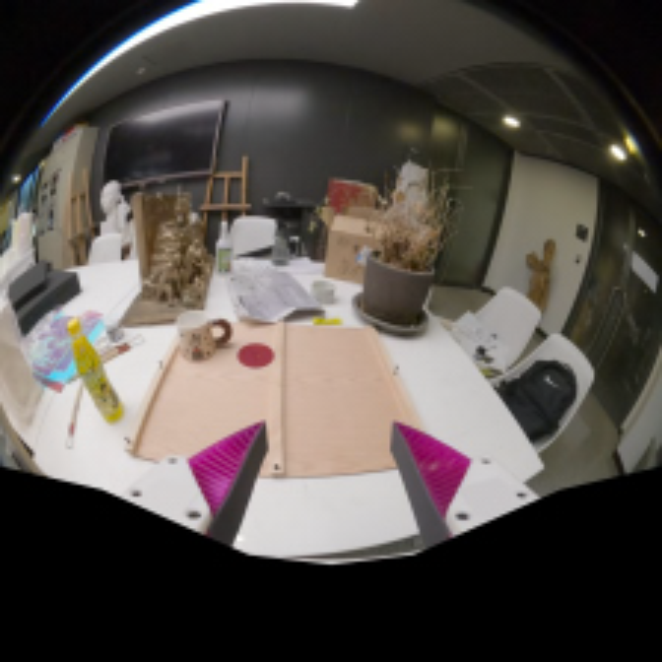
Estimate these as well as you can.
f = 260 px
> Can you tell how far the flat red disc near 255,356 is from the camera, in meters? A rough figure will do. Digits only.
0.61
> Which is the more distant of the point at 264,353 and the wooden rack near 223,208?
wooden rack near 223,208
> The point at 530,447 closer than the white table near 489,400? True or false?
True
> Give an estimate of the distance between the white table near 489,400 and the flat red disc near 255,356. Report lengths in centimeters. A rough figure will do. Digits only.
62
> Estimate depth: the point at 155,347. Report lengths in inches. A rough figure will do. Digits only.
22
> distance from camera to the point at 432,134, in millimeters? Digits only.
2218
